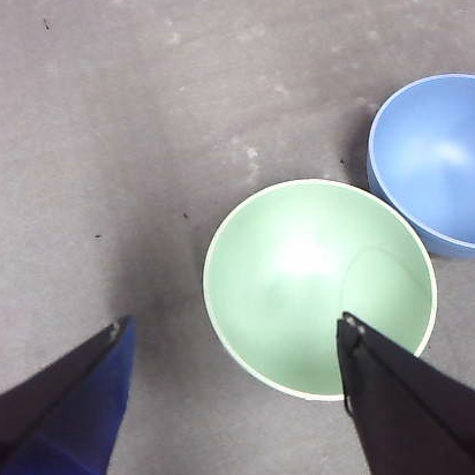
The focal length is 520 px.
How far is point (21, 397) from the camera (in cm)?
9.0
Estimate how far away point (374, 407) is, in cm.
10.7
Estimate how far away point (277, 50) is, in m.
0.519
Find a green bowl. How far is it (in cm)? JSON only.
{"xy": [309, 250], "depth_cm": 40.8}
